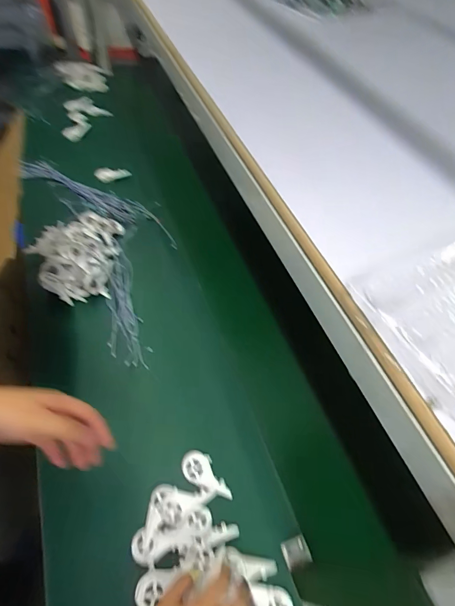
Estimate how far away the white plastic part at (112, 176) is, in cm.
106.8
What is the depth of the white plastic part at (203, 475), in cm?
62.2
